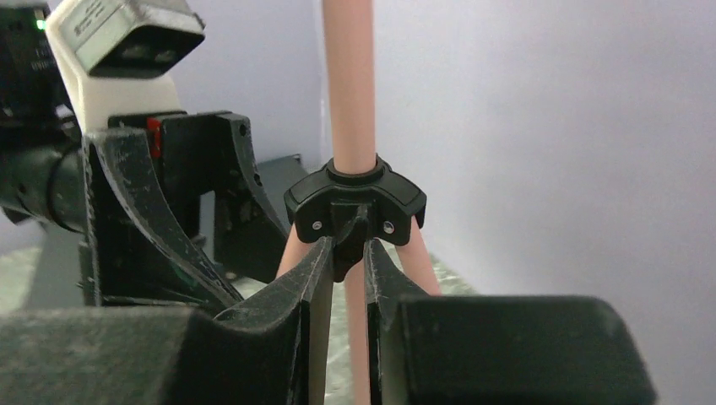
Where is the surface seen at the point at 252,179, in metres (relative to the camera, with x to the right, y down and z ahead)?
(-0.071, -0.014, 0.231)

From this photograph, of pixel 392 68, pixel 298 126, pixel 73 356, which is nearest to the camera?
pixel 73 356

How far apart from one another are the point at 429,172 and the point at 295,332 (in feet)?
1.645

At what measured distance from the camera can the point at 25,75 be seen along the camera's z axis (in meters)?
0.185

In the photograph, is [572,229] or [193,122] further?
[572,229]

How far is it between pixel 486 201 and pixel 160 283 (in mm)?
387

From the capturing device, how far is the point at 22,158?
0.195 m

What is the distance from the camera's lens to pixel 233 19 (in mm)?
662

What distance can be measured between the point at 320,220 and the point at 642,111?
0.290m

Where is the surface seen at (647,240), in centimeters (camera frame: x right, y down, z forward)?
(24.6, 3.4, 31.5)

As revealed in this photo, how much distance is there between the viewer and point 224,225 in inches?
9.37

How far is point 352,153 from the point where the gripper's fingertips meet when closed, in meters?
0.039

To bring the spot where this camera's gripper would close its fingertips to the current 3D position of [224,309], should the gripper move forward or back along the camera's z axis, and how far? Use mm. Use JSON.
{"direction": "forward", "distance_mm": 21}

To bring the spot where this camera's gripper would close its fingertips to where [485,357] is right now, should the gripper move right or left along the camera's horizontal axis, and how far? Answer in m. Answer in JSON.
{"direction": "right", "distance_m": 0.016}

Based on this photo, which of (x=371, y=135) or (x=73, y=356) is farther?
(x=371, y=135)

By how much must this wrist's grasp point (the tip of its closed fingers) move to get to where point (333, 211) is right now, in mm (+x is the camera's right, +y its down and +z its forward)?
(-7, -14, 7)

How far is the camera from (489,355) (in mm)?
31

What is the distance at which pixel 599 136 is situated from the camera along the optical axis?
0.327m

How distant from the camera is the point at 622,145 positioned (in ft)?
1.027

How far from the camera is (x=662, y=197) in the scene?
0.297m

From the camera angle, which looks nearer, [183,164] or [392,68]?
[183,164]

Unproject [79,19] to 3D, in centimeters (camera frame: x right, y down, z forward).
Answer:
(-11.8, -7.5, 15.0)

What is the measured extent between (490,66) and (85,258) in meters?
0.404

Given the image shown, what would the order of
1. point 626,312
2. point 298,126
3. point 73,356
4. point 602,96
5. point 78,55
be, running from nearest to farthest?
point 73,356 → point 78,55 → point 602,96 → point 626,312 → point 298,126

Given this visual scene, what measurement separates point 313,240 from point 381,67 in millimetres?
486

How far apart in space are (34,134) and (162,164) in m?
0.079

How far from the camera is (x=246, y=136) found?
232 mm
